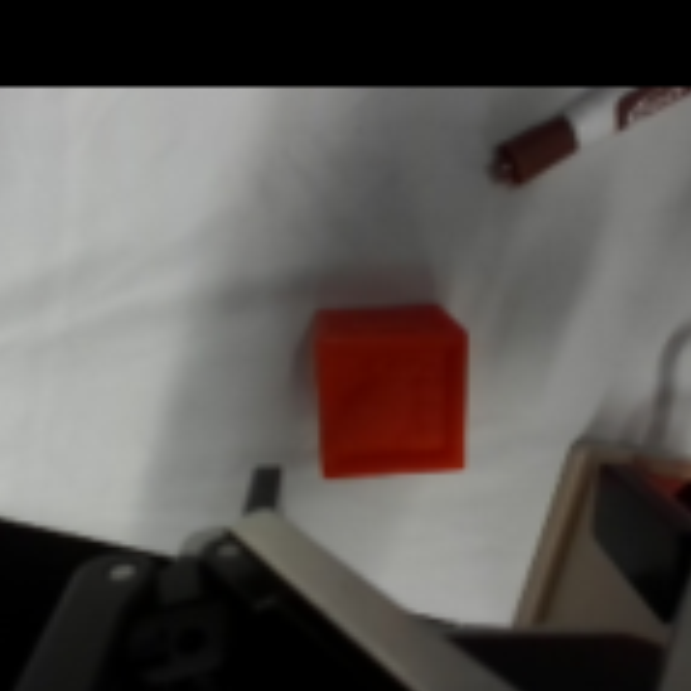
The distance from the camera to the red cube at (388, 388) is 0.219 m.
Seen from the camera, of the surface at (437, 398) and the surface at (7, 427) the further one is the surface at (7, 427).
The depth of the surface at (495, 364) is 0.269 m.
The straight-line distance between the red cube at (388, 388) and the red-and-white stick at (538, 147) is 0.111 m.
